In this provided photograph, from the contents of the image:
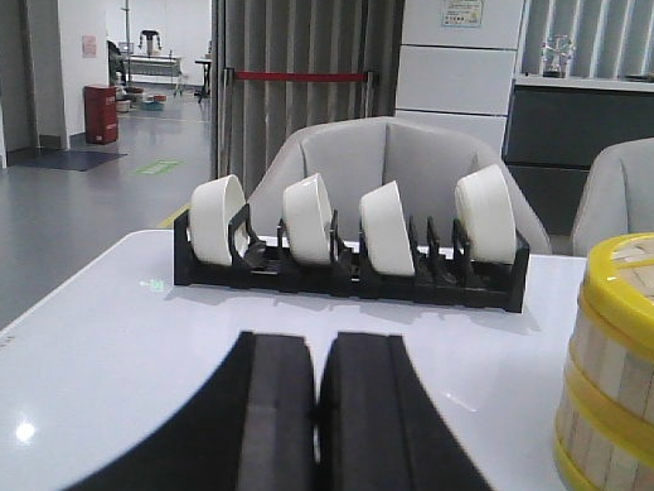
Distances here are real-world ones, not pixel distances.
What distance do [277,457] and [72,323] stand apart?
0.595 m

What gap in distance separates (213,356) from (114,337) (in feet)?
0.341

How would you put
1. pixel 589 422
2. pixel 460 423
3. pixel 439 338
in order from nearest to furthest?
pixel 589 422 < pixel 460 423 < pixel 439 338

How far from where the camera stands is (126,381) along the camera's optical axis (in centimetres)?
52.1

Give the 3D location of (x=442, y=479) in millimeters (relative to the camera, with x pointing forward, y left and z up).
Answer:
(77, -14, -29)

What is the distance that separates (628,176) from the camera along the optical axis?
106.4 centimetres

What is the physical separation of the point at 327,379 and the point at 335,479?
0.028m

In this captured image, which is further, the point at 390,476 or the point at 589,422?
the point at 589,422

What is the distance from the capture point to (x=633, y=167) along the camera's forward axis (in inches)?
42.09

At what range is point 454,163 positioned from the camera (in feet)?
3.410

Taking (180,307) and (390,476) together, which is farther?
(180,307)

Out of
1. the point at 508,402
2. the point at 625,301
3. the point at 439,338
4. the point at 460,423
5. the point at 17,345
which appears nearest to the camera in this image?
the point at 625,301

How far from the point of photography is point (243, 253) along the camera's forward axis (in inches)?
30.22

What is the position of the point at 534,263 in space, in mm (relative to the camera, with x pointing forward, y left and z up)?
(880, -293, -25)

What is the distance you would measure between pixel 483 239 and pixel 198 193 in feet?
1.089

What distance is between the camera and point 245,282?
28.42 inches

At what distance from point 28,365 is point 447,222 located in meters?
0.693

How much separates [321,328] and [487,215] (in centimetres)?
22.1

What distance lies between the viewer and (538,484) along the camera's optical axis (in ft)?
1.393

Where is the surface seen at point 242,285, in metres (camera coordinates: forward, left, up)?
(0.723, 0.099, -0.047)

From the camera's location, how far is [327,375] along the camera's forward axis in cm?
10.5

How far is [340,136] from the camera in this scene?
106.3 centimetres

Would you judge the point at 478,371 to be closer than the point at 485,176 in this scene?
Yes
